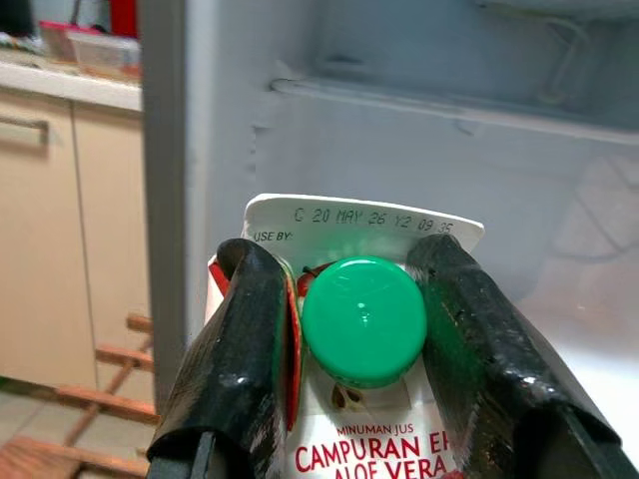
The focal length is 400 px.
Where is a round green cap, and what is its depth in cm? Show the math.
Pixel: (365, 319)
Edges: (357, 256), (370, 387)
Size in pixels = sqrt((370 - 357)^2 + (387 - 256)^2) = 132 px
True size ≈ 2.8 cm
Depth = focal length * true size / size in pixels = 400 * 2.8 / 132 = 8.5 cm
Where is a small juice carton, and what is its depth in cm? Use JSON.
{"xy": [365, 399], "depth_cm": 9.2}
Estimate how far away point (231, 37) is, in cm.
19.4
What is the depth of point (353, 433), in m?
0.09
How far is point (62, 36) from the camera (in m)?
0.73
